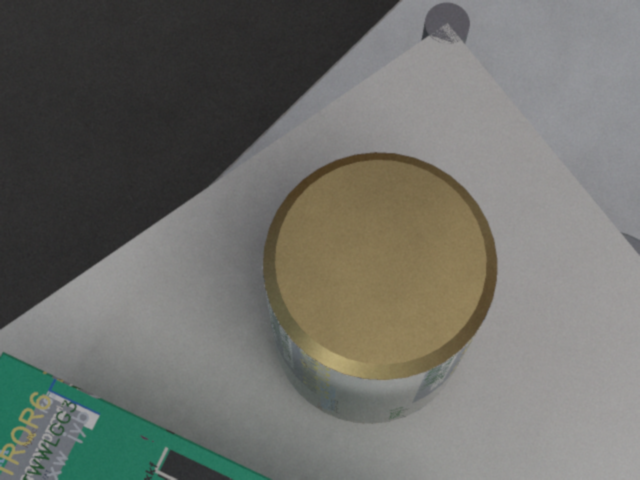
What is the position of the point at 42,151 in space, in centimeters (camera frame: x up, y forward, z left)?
(11.8, 173.7, 36.9)

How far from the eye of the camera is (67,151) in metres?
1.737

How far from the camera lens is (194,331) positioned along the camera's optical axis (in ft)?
1.686

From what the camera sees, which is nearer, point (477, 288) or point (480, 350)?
point (477, 288)

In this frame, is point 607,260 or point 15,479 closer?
point 15,479

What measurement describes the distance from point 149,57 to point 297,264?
140.7 cm

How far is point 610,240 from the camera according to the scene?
524 mm

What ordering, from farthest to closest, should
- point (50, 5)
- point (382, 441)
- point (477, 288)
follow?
point (50, 5), point (382, 441), point (477, 288)

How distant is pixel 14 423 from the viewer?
415 mm

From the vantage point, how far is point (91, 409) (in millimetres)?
416

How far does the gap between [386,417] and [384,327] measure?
0.305 feet

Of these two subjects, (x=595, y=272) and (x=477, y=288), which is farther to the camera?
(x=595, y=272)

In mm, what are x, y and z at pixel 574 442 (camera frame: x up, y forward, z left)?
(-78, 502, -98)

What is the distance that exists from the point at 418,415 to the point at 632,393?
84 millimetres

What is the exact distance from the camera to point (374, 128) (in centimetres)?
53.7

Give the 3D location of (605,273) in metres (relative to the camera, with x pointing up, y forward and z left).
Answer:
(-0.013, 0.520, -0.114)

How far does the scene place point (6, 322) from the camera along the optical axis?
1675mm

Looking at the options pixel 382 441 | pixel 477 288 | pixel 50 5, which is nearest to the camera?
pixel 477 288

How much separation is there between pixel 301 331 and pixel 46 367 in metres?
0.149

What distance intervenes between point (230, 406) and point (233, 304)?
0.040m

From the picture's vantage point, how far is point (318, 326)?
1.320ft

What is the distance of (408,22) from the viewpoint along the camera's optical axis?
38.49 inches

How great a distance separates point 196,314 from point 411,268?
0.135 m
